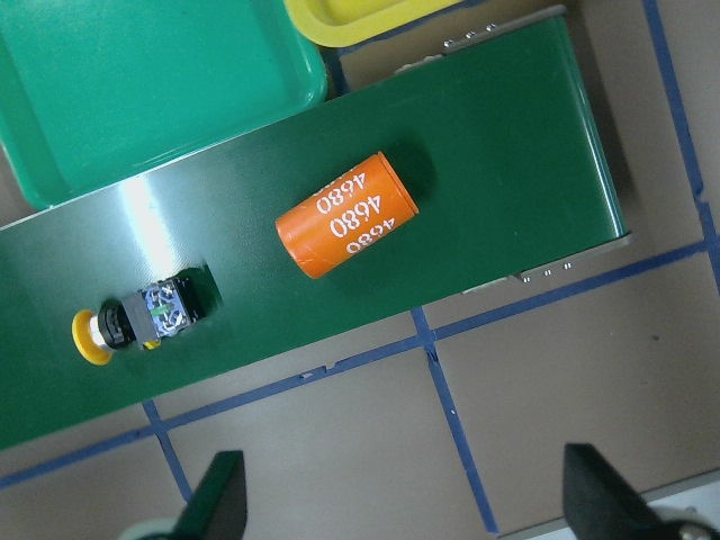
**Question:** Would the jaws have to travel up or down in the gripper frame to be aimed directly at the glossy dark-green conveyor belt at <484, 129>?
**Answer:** up

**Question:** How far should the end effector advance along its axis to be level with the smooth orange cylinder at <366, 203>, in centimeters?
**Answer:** 16.5

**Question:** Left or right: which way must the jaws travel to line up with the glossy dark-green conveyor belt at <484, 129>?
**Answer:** right

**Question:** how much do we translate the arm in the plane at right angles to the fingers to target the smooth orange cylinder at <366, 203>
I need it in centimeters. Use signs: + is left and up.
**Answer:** [+1.0, +8.0]

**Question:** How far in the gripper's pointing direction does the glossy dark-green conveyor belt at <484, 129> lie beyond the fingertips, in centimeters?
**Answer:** 19.3

